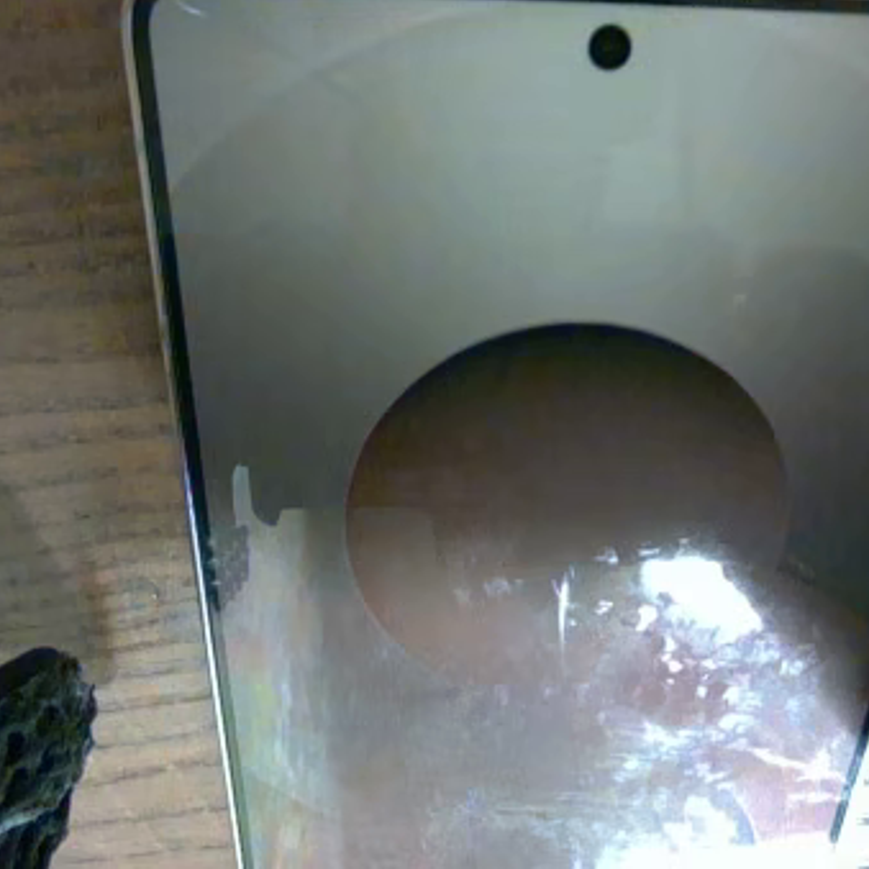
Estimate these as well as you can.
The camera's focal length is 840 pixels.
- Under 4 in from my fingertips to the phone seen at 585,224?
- yes
